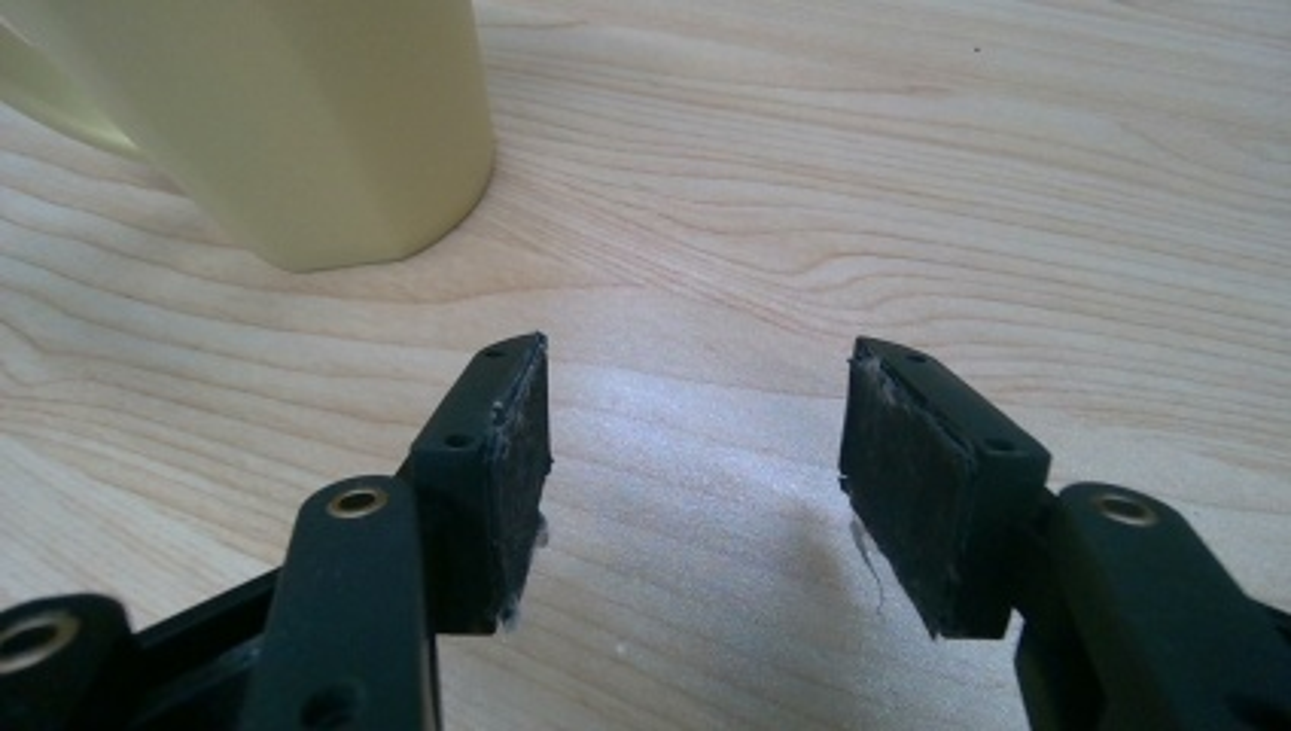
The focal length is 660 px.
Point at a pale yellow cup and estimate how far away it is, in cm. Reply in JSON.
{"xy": [302, 105], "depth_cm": 12.6}
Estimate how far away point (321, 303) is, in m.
0.156
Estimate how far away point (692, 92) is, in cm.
19.0
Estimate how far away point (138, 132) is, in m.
0.131
